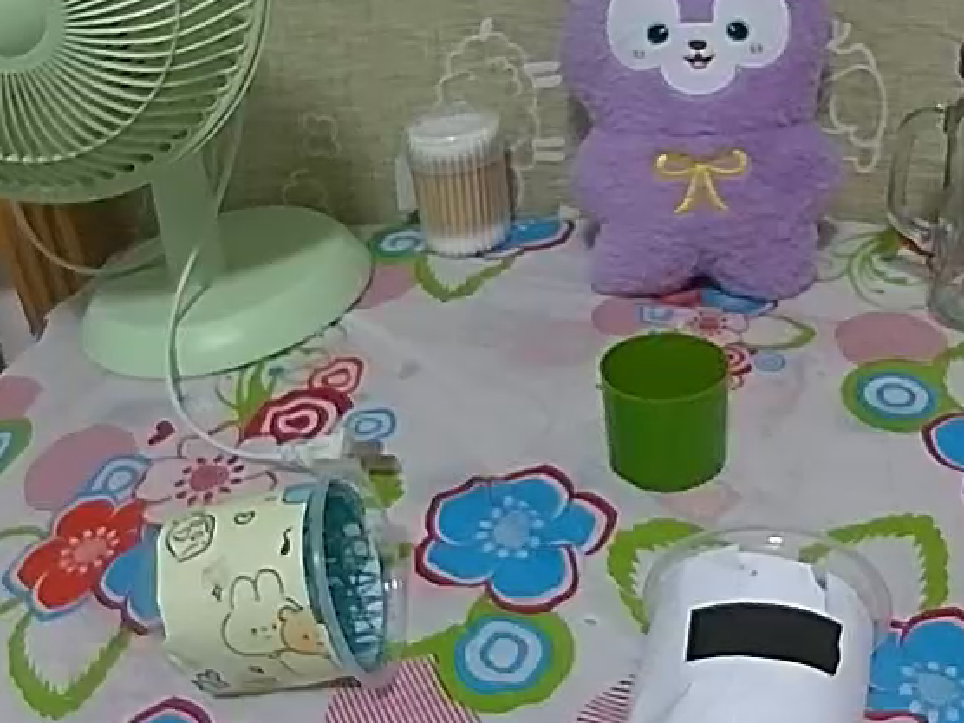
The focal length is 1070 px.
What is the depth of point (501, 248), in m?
0.623
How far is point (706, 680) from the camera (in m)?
0.279
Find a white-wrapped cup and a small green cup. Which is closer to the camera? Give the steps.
White-wrapped cup: pixel (748, 683), depth ≈ 27.6 cm
Small green cup: pixel (664, 406), depth ≈ 41.1 cm
Compare the depths: 27.6 < 41.1
Closer to the camera: white-wrapped cup
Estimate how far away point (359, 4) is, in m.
0.579
